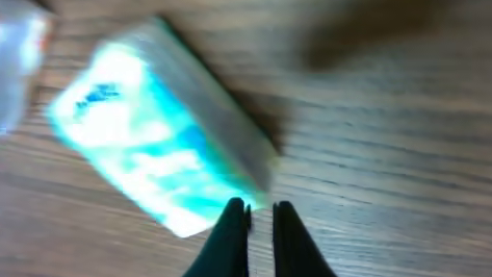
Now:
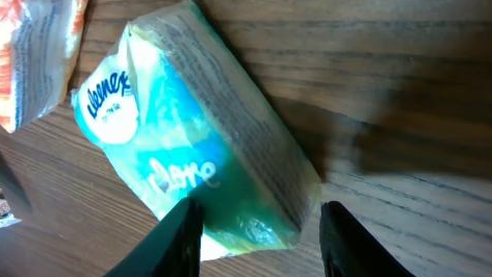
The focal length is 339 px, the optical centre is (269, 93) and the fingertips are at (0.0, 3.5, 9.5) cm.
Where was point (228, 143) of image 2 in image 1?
[204, 132]
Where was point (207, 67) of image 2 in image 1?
[179, 72]
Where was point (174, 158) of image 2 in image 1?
[158, 151]
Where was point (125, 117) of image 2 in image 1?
[111, 119]
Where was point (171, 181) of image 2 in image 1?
[156, 171]
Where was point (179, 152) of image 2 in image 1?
[162, 145]
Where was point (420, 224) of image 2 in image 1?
[356, 176]
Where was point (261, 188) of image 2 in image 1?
[234, 164]
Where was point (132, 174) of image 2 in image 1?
[118, 170]
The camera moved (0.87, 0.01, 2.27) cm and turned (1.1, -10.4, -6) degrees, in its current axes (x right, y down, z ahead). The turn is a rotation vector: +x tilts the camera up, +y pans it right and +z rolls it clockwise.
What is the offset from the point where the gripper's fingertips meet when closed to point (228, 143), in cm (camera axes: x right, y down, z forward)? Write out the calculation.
Match in image 1: (204, 132)
Lens distortion: small
Without the rotation = (204, 132) rotated by (-1.1, 10.4, 6) degrees = (262, 134)
Disparity in x = 262 - 228 = 34 px
Pixels from centre = 262 - 269 = -7 px
Depth = (focal length · move right - pixels from centre · move ahead) / disparity = (339 · 0.87 - (-7) · 2.27) / 34 = (294.93 - (-15.89)) / 34 = 310.82 / 34 = 9.1 cm
Right of the camera = (x - centre x) · depth / focal length = (228 - 269) · 9.1 / 339 = -1.1 cm
Down from the camera = (y - centre y) · depth / focal length = (143 - 93) · 9.1 / 339 = 1.3 cm
From the fingertips = (right, down, depth) - fingertips = (-1.1, 1.3, 9.1) - (0.0, 3.5, 9.5) = (-1.1, -2.2, -0.4) cm
If I closed now, would that point be between the fingertips? no
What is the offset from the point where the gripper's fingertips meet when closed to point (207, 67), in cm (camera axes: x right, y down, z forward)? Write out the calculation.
Match in image 1: (179, 72)
Lens distortion: small
Without the rotation = (179, 72) rotated by (-1.1, 10.4, 6) degrees = (245, 73)
Disparity in x = 245 - 207 = 38 px
Pixels from centre = 245 - 269 = -24 px
Depth = (focal length · move right - pixels from centre · move ahead) / disparity = (339 · 0.87 - (-24) · 2.27) / 38 = (294.93 - (-54.48)) / 38 = 349.41 / 38 = 9.2 cm
Right of the camera = (x - centre x) · depth / focal length = (207 - 269) · 9.2 / 339 = -1.7 cm
Down from the camera = (y - centre y) · depth / focal length = (67 - 93) · 9.2 / 339 = -0.7 cm
From the fingertips = (right, down, depth) - fingertips = (-1.7, -0.7, 9.2) - (0.0, 3.5, 9.5) = (-1.7, -4.2, -0.3) cm
If I closed now, would that point be between the fingertips? no
